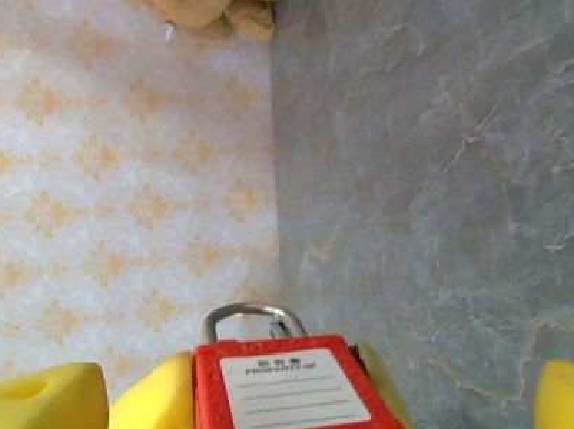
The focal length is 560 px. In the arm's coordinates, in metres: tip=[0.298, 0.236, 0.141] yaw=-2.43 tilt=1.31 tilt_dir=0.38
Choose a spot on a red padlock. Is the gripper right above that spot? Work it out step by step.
Red padlock: pixel (289, 408)
Spot straight below the gripper: right of the image
Gap right in the image ~ -0.017 m
Gap up in the image ~ -0.014 m
Image right, in the arm's axes = (cos(yaw), sin(yaw)) = (cos(-2.43), sin(-2.43)) = (-0.757, -0.653)
Image up, in the arm's axes = (-sin(yaw), cos(yaw)) = (0.653, -0.757)
Move = gap right * image right + gap up * image up = -0.017 * (-0.757, -0.653) + (-0.014) * (0.653, -0.757) = (0.004, 0.022) m
New position = tip + move = (0.298, 0.236) + (0.004, 0.022) = (0.302, 0.258) m
Length of the move = sqrt(0.004**2 + 0.022**2) = 0.022 m
Lined up (within 0.02 m)? 0.022 >= 0.02, so no
